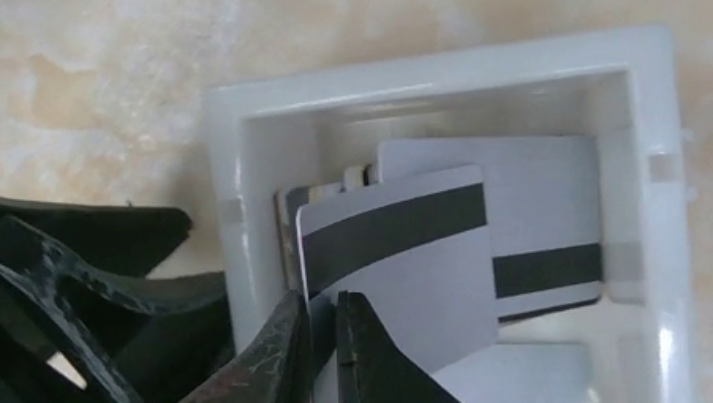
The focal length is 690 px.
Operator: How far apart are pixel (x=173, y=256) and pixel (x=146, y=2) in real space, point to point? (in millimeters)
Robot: That's roughly 101 millimeters.
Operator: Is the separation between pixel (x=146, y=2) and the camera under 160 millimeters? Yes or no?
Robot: No
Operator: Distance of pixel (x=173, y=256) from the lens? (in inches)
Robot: Looks like 10.9 inches.
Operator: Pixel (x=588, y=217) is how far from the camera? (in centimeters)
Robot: It's 21.2 centimeters away.
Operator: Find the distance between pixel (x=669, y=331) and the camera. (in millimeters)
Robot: I'd say 173 millimeters.
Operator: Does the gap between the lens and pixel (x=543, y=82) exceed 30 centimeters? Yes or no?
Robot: No
